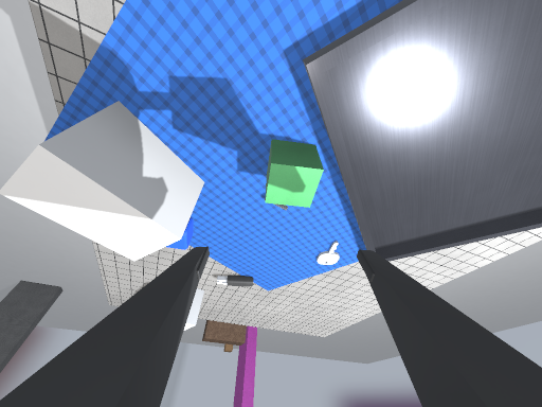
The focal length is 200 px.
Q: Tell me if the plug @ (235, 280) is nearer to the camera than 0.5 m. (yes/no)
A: yes
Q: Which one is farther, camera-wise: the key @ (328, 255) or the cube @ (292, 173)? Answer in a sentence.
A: Of the key @ (328, 255) and the cube @ (292, 173), the more distant from the viewpoint is the key.
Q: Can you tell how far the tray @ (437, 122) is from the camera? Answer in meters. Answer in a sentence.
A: The range from the camera to the tray @ (437, 122) is 0.147 m.
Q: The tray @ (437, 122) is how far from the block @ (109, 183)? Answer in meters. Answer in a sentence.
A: The 3D distance between the block @ (109, 183) and the tray @ (437, 122) comes to 0.220 m.
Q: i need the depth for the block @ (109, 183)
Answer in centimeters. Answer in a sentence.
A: From where the picture was taken, the block @ (109, 183) is about 11.4 cm away.
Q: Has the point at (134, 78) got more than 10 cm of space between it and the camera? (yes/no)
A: yes
